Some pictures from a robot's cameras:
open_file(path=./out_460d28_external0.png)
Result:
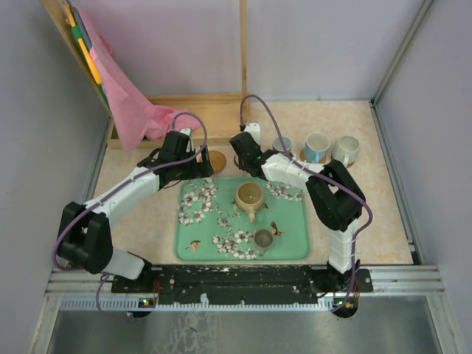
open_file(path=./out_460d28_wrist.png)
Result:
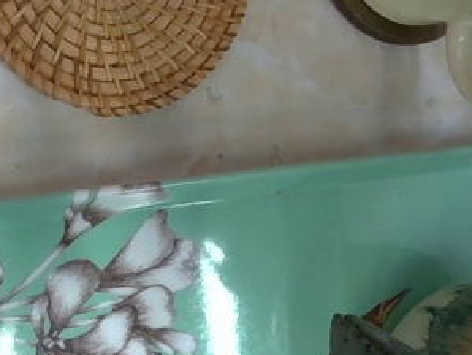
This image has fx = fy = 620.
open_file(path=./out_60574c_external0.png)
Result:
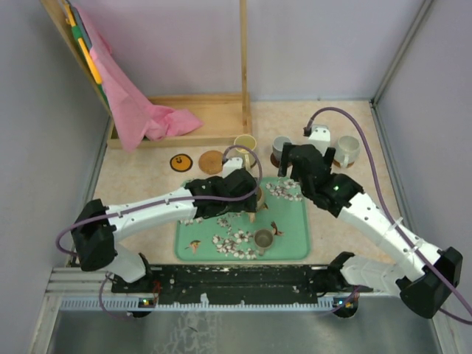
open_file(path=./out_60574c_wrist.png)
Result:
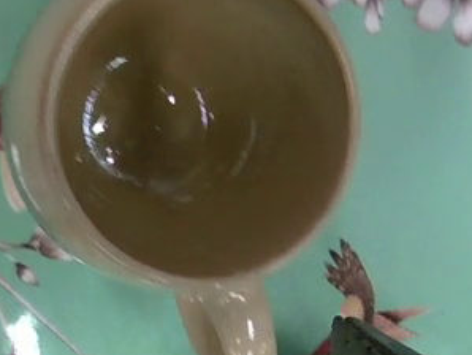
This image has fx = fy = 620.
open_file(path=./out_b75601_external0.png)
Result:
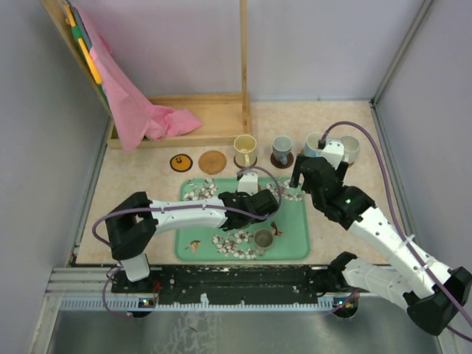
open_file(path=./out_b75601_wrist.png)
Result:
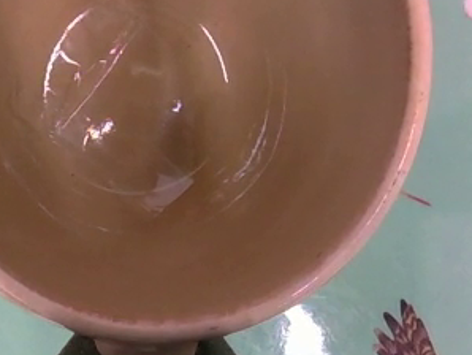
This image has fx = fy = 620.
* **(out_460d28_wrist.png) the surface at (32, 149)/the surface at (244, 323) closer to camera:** The surface at (32, 149).
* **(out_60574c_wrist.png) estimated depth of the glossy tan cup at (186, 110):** 235 millimeters.
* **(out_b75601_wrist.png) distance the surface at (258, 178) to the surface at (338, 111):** 23 millimeters.
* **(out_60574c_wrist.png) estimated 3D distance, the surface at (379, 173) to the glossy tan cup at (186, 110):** 95 millimeters.
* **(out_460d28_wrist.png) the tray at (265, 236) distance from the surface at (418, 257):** 79 millimeters.
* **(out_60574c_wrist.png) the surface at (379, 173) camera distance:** 281 millimeters.
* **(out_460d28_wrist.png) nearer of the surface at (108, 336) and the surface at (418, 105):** The surface at (108, 336).
